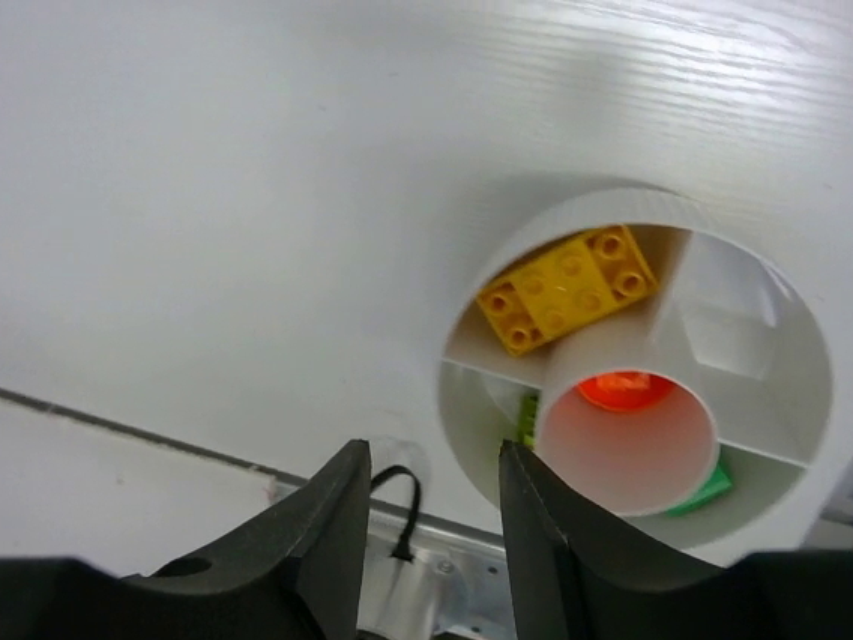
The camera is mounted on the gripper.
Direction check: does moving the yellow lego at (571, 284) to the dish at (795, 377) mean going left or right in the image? right
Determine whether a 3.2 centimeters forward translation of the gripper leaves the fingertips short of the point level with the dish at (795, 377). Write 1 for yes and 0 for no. 1
